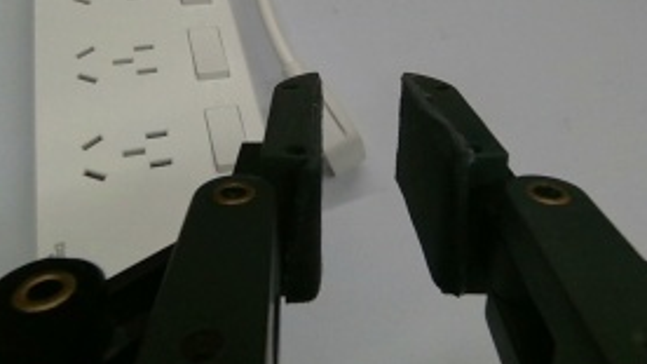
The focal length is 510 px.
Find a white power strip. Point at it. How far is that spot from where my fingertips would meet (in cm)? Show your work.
Where the fingertips would meet: pixel (372, 142), depth ≈ 11.2 cm
White power strip: pixel (148, 113), depth ≈ 20.1 cm
Forward = object depth − fingertip depth = 20.1 − 11.2 = 8.9 cm
Right of the fingertips ≈ -8.0 cm
Down from the fingertips ≈ -0.6 cm
Straight-line distance = √(forward² + right² + down²) = √(8.9² + (-8.0)² + (-0.6)²) = 12.0 cm
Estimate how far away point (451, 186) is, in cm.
8.2
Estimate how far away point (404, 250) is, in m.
0.215
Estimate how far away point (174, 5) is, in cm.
23.7
